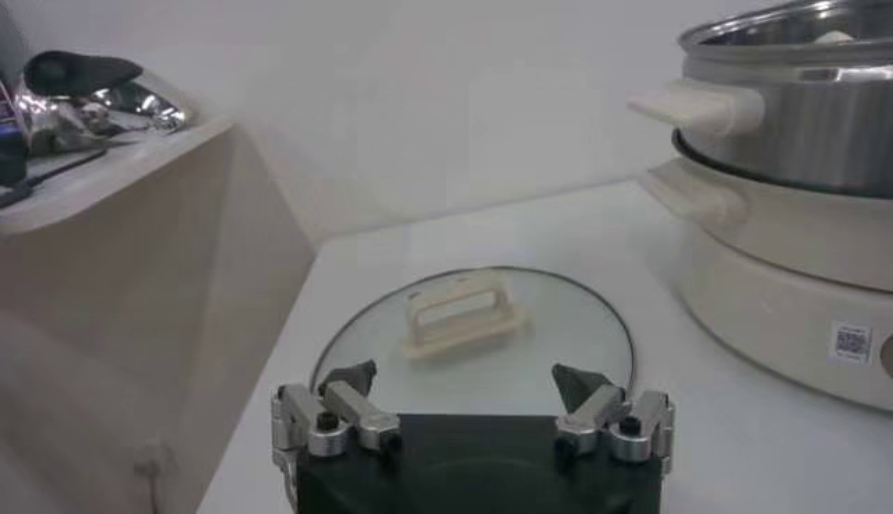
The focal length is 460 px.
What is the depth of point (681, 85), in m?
0.304
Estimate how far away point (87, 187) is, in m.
0.366
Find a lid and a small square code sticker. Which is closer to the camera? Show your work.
Lid: pixel (466, 335), depth ≈ 38.9 cm
Small square code sticker: pixel (851, 335), depth ≈ 27.0 cm
Depths: 27.0 < 38.9
Closer to the camera: small square code sticker
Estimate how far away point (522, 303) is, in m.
0.460
